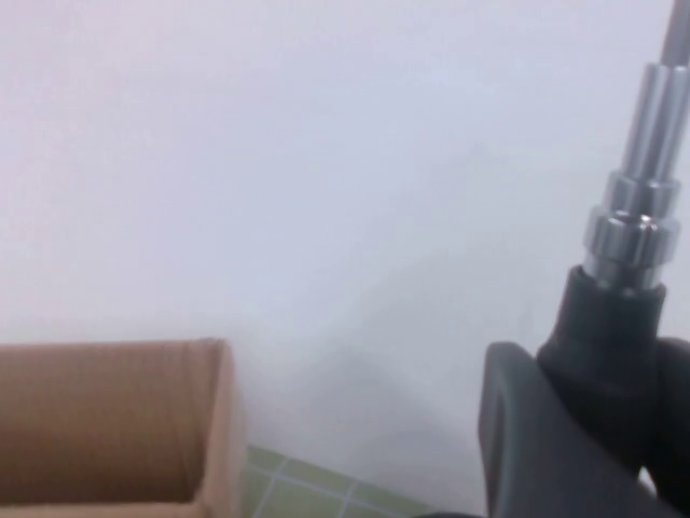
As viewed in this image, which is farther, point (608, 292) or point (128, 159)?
point (128, 159)

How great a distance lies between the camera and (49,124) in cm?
36.0

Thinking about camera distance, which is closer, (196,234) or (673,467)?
(673,467)

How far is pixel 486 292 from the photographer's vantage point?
34.0cm

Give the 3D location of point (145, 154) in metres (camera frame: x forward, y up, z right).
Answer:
(0.353, 0.064, -0.106)

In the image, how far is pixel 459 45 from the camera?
285mm

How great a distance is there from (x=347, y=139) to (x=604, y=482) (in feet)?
0.868

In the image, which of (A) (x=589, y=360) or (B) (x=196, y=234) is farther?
(B) (x=196, y=234)

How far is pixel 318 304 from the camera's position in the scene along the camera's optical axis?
14.51 inches

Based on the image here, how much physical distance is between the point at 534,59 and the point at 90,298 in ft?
0.994

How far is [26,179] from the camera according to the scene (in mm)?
381

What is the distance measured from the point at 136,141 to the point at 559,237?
22.6 centimetres

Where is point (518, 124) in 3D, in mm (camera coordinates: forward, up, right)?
(291, 66, 78)

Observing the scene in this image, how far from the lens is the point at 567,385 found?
0.393ft

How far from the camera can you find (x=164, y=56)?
0.331m

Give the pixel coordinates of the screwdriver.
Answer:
[635, 221]

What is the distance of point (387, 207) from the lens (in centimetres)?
32.9

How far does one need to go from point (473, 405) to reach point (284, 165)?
0.172m
